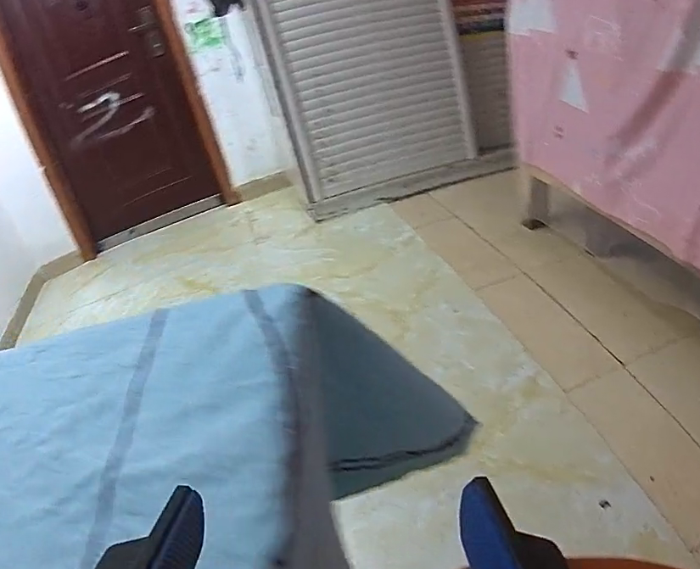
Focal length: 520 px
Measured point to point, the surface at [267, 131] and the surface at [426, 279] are 1.35m apart.
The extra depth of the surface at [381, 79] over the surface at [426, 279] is 0.34m.
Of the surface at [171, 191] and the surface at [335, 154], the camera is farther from the surface at [171, 191].
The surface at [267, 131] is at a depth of 2.56m.
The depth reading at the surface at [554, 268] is 1.58m.
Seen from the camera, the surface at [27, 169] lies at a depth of 2.26m.
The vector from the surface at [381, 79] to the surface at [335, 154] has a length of 0.37m.
